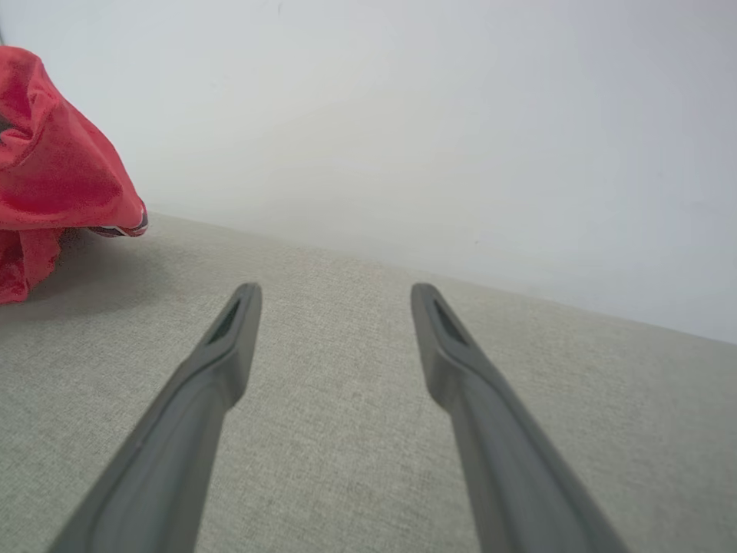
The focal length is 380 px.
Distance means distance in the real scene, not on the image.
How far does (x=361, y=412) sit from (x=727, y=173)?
50.0 cm

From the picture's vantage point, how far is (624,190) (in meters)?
0.475

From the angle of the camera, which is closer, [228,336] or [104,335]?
[228,336]

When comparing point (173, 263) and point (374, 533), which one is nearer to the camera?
point (374, 533)

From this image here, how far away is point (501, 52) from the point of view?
44.6 centimetres

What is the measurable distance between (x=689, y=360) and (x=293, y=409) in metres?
0.310

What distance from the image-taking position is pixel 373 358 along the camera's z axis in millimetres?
258

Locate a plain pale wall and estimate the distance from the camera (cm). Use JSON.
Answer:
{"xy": [454, 115], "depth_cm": 48.9}

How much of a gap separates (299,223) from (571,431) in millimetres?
497

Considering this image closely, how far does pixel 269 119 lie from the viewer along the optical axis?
1.847 ft

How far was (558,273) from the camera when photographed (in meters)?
0.539

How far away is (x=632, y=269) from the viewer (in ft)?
1.678

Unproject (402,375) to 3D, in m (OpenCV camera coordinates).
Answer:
(0.021, 0.064, 0.247)

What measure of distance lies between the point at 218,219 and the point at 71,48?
16.36 inches

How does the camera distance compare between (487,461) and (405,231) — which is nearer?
(487,461)

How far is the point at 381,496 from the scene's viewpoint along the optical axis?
17.7 cm

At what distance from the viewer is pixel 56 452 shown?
17.2 cm

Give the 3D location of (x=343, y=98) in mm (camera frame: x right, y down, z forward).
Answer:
(-35, -248, 518)
